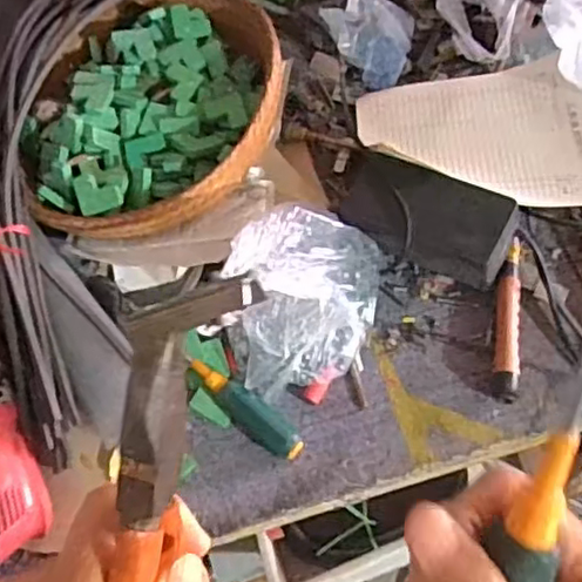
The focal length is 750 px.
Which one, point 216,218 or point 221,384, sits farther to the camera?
point 216,218

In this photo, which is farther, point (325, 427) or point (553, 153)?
point (553, 153)

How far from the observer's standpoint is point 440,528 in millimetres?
245

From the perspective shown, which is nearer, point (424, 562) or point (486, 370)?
point (424, 562)

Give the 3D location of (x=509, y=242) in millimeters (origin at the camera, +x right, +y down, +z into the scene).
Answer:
(220, -49, 740)

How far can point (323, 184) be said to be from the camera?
2.705ft

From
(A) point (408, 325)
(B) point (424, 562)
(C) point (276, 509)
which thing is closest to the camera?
(B) point (424, 562)

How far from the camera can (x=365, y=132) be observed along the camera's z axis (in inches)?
32.72

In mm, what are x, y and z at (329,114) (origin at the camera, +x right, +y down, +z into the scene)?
(45, -208, 869)

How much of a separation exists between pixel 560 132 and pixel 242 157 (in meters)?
0.34

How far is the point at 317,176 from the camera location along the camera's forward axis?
834 mm

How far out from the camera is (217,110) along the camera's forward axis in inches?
31.12

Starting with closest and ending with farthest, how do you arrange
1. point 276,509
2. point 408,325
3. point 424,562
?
1. point 424,562
2. point 276,509
3. point 408,325

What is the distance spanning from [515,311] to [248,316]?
0.26 metres

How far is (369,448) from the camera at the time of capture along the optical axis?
2.293 feet

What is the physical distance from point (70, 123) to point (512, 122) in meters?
0.47

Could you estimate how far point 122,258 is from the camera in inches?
30.77

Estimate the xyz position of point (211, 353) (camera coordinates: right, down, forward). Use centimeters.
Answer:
(-7.8, 6.2, 74.2)

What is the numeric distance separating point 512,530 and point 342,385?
0.48 meters

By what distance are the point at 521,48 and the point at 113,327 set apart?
550mm

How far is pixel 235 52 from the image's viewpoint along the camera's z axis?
2.807 feet

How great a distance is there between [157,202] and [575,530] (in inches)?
21.40

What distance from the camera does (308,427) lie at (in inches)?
28.05
